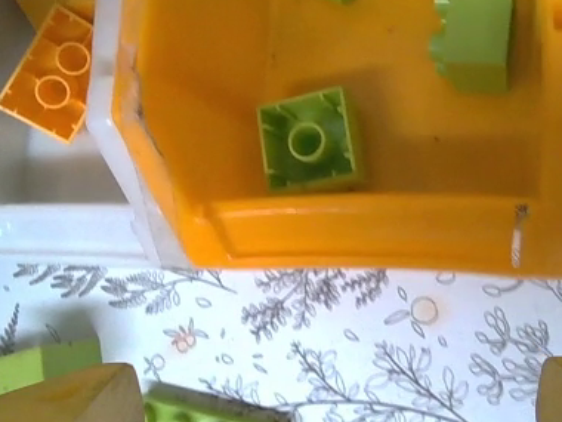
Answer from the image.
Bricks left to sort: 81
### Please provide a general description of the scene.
An orange container and a pale container sit side by side on a white surface printed with grey leaves and plants. Green plastic toy bricks are inside the orange container, and an orange one is in the pale container. Further green pieces lie on the patterned surface near the brownish gripper tips at the lower edge.

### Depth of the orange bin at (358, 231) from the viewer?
About 16.7 cm

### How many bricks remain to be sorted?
There are 81 bricks left to sort.

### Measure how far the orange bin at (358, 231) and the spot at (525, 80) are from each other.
About 8.3 cm

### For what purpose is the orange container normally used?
It is normally used for holding or storing small items.

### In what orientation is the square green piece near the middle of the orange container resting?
With its hollow underside showing.

